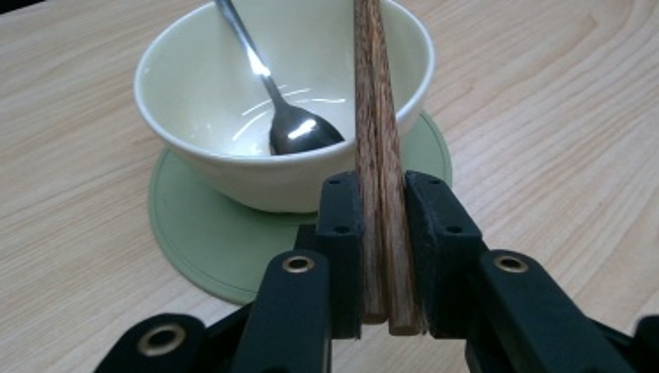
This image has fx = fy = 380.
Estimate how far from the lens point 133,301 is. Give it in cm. 17.2
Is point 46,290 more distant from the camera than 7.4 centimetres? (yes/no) Yes.
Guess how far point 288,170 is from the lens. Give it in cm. 12.6
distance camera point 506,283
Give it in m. 0.064
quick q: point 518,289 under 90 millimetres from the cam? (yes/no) Yes.
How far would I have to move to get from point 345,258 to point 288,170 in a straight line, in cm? 5.6
